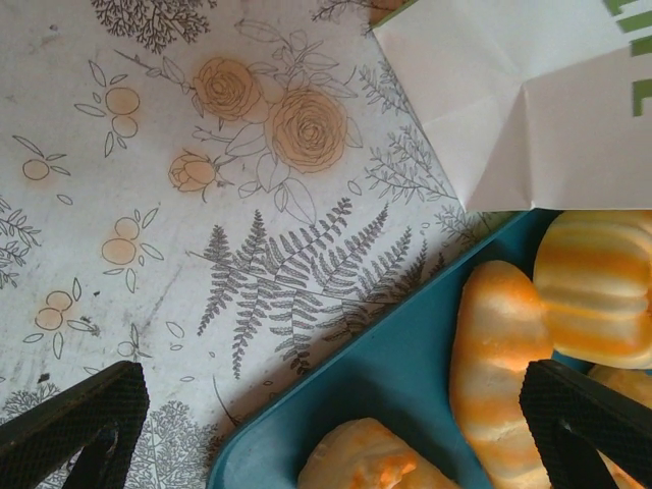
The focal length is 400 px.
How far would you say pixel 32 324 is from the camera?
15.5 cm

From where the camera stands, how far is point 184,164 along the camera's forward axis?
0.558ft

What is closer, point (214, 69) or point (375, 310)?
point (214, 69)

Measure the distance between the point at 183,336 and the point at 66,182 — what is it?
0.079 m

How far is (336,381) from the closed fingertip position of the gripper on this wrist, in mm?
111

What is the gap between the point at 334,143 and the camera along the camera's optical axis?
0.193 m

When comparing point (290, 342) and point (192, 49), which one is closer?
point (192, 49)

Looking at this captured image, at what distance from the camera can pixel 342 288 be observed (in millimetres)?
201

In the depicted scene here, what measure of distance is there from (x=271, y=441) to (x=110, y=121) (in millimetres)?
160

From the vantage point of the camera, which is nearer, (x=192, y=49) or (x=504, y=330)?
(x=192, y=49)

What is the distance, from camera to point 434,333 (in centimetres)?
21.7

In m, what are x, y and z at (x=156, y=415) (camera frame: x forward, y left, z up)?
(0.174, 0.075, -0.076)

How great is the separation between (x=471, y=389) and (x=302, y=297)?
3.83 inches

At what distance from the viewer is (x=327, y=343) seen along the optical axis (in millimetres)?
200

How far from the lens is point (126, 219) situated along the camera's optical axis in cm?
16.4

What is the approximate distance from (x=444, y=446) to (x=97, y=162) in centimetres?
22.8

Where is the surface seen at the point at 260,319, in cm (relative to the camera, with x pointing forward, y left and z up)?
(18.7, 3.1, -3.6)

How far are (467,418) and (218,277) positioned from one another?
0.143 metres

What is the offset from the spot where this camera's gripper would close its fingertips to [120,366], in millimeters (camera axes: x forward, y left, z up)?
(-9, 47, 6)

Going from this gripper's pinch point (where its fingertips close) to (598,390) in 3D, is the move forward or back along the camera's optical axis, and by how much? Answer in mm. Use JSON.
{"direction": "back", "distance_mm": 22}

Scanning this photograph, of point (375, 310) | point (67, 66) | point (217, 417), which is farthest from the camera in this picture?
point (375, 310)

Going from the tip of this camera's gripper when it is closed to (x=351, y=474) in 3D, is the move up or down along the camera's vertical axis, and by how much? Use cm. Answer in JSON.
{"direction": "down", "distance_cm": 6.2}

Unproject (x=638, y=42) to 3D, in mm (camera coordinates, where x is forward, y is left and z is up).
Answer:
(128, -101, 65)

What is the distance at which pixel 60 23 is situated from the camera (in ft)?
0.494

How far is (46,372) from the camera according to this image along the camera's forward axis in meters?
0.158

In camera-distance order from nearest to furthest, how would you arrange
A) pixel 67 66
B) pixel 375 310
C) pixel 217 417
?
pixel 67 66 → pixel 217 417 → pixel 375 310

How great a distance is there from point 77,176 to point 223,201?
0.057 meters
